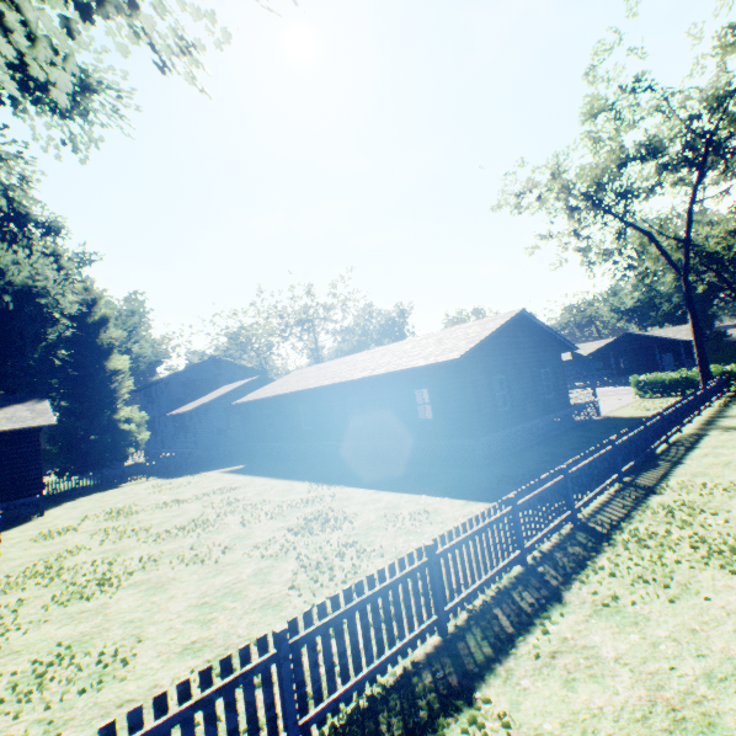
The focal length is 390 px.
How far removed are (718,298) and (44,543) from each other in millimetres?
91697

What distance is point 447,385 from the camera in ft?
57.4

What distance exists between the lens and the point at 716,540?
7.43 meters

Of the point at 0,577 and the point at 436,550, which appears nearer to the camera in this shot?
the point at 436,550

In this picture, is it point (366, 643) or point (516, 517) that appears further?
point (516, 517)

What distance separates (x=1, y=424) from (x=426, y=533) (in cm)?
2089

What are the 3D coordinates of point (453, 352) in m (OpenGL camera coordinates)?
(3.58, 0.66, -16.61)

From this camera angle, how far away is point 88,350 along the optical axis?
29631 mm

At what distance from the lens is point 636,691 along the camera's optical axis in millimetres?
4397

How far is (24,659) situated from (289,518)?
6.96 meters

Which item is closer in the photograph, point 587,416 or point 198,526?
point 198,526

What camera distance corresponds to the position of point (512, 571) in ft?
24.1

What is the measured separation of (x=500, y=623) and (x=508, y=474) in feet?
30.2

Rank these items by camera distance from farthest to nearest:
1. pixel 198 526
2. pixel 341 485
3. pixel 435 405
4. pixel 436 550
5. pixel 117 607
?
pixel 435 405
pixel 341 485
pixel 198 526
pixel 117 607
pixel 436 550

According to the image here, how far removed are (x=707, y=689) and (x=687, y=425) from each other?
18.4 metres

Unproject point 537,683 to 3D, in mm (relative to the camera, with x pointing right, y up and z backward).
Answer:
(1952, -3643, -4684)

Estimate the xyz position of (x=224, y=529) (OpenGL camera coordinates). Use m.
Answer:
(-4.60, -5.17, -12.66)

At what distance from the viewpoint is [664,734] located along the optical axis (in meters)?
3.87

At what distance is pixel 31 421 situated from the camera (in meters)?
19.2

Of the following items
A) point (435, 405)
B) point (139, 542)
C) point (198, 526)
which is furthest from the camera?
point (435, 405)

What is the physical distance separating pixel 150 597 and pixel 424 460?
12710 mm

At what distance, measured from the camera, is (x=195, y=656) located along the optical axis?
612cm

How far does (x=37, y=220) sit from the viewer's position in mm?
36646
